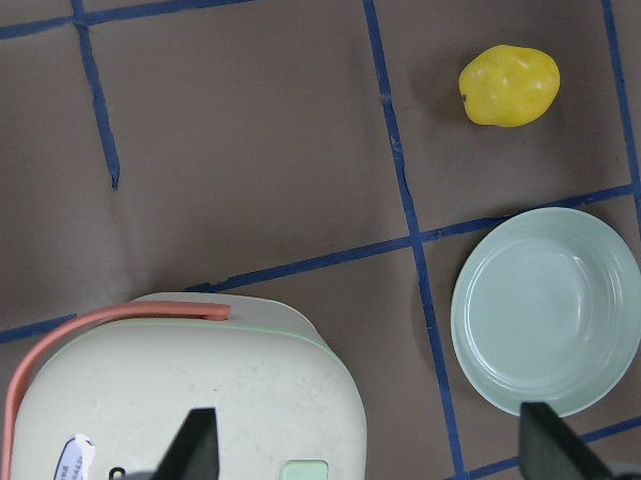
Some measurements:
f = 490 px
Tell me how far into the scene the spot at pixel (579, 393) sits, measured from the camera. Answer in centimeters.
Approx. 46.3 cm.

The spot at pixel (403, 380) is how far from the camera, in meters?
Approx. 0.456 m.

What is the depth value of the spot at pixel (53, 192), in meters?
Approx. 0.403 m.

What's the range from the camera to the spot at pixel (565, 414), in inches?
Approx. 18.1 in.

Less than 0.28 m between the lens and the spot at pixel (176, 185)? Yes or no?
No.

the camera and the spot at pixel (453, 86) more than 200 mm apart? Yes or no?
Yes.

